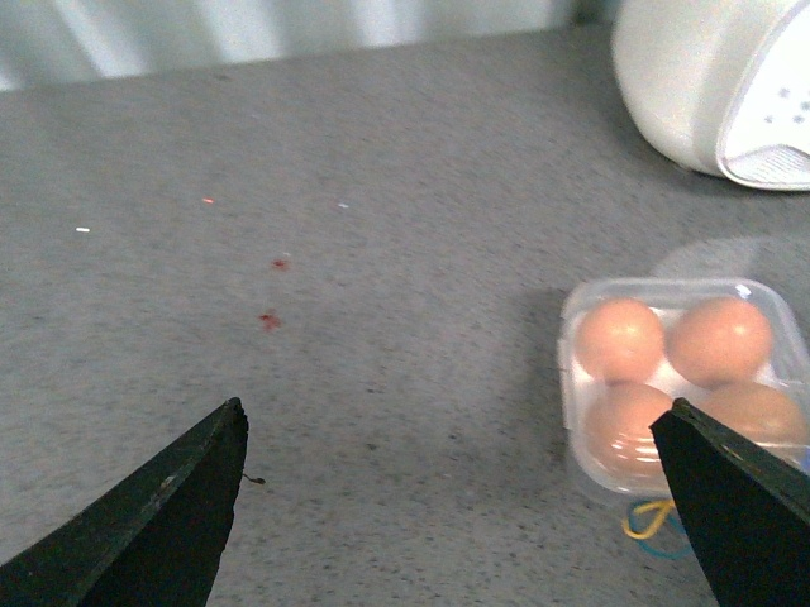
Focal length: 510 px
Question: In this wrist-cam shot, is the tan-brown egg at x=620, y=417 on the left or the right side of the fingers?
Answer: The answer is right.

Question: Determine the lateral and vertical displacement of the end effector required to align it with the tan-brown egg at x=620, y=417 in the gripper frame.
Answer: Move 3.2 inches right and 2.9 inches down.

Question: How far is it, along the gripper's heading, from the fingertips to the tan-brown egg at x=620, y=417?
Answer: Approximately 3.2 inches.

